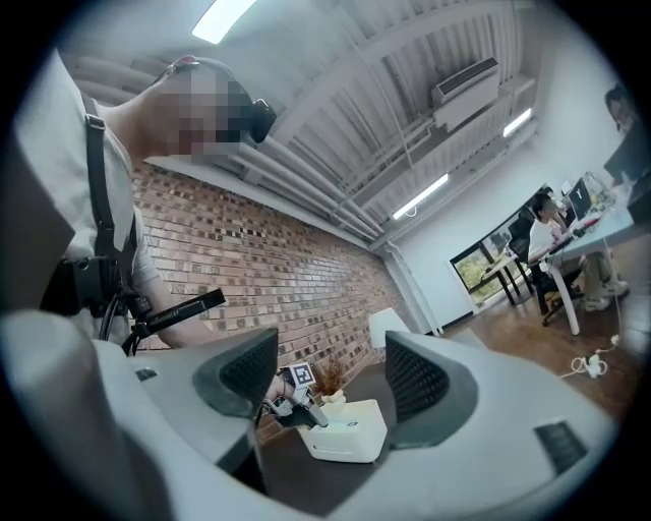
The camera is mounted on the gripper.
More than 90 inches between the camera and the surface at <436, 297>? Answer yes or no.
Yes
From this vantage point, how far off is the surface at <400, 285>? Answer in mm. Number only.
3585
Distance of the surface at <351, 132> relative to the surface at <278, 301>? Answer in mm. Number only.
2013
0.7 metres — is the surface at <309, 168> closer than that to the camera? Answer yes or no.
No
